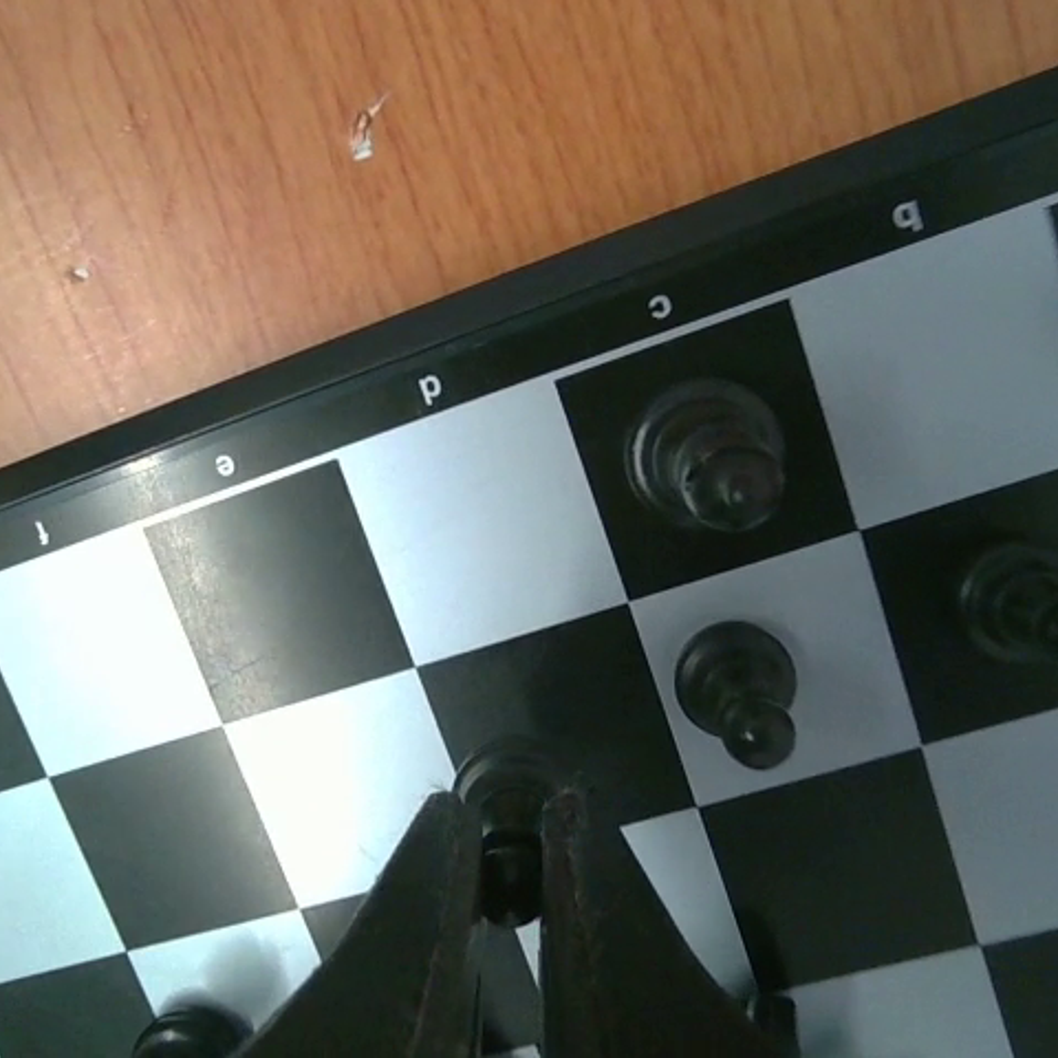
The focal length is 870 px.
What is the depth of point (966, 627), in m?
0.110
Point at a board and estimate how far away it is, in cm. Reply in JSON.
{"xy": [137, 693], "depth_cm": 13.0}
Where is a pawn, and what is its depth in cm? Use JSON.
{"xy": [735, 677], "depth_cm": 10.7}
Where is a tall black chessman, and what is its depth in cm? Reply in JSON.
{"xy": [510, 849], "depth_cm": 8.8}
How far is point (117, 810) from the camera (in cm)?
13.4
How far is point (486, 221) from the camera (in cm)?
12.8
